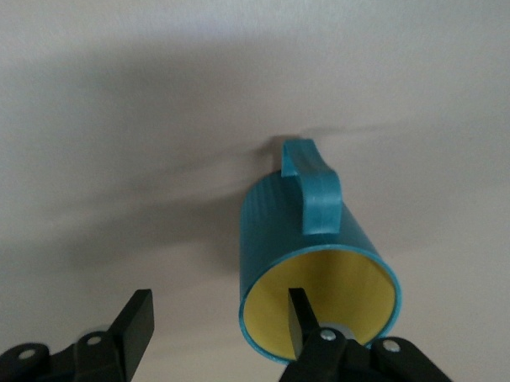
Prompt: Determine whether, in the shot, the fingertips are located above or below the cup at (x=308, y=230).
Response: below

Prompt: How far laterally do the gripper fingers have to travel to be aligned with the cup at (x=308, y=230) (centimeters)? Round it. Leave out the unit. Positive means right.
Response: 4

